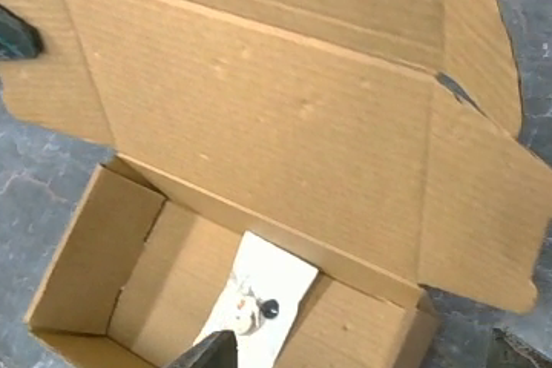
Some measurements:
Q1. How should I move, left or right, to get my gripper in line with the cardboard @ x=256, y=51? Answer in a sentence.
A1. Horizontally, the cardboard @ x=256, y=51 is offset from the gripper to the left.

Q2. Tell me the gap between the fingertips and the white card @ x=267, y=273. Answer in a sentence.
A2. The separation between the fingertips and the white card @ x=267, y=273 measures 0.171 metres.

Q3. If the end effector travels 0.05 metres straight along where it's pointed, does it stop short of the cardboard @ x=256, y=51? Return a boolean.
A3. True

